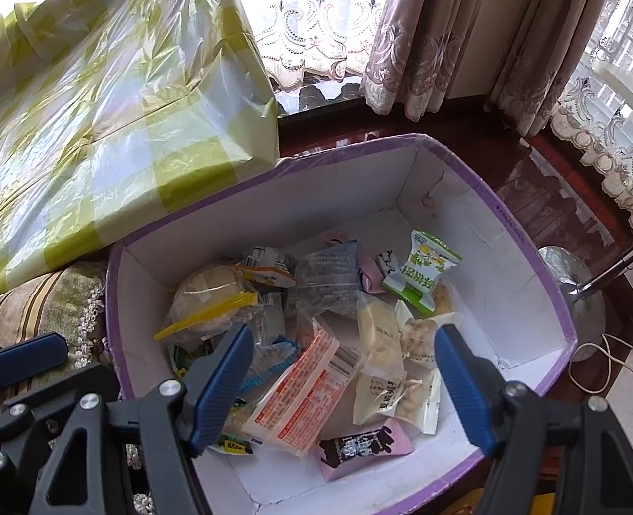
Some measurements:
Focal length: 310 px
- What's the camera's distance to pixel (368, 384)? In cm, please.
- approx. 25.4 cm
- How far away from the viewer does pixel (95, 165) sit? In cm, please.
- approx. 20.5 cm
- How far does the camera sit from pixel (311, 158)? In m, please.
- approx. 0.241 m
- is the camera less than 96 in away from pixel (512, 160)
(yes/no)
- yes
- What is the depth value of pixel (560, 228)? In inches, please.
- approx. 42.7 in
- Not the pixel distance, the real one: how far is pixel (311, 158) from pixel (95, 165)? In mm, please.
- approx. 192 mm
